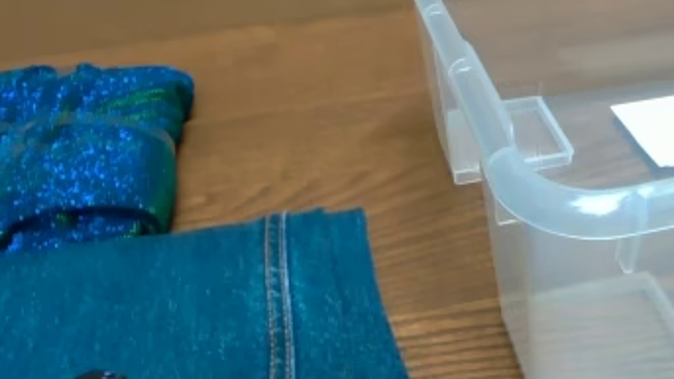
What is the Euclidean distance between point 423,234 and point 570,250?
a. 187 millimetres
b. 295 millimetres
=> a
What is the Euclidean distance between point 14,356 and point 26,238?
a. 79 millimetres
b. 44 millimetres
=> a
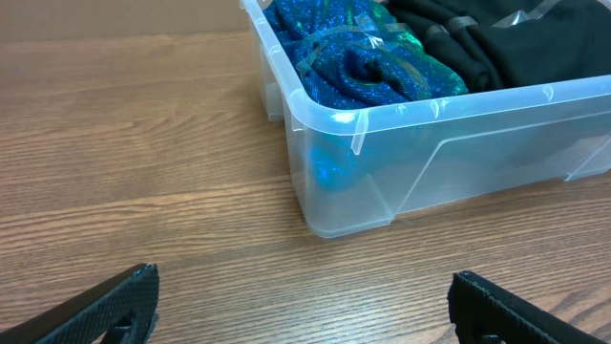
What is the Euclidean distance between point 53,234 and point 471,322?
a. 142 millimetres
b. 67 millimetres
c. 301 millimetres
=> c
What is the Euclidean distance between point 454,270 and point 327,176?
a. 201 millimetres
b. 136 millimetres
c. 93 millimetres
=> b
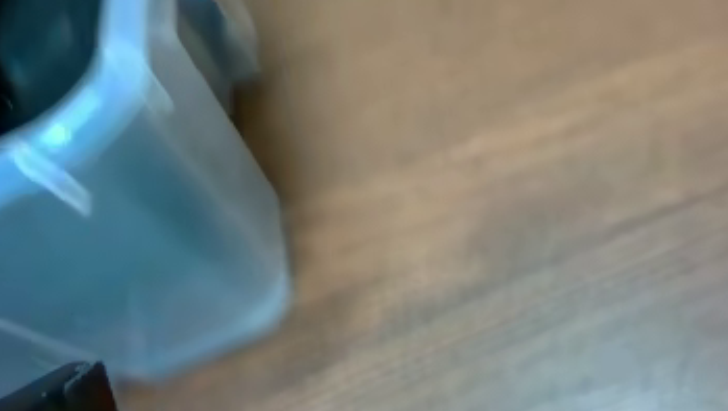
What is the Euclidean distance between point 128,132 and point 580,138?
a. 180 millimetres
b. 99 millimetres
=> a
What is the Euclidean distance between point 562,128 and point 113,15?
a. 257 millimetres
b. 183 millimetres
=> b
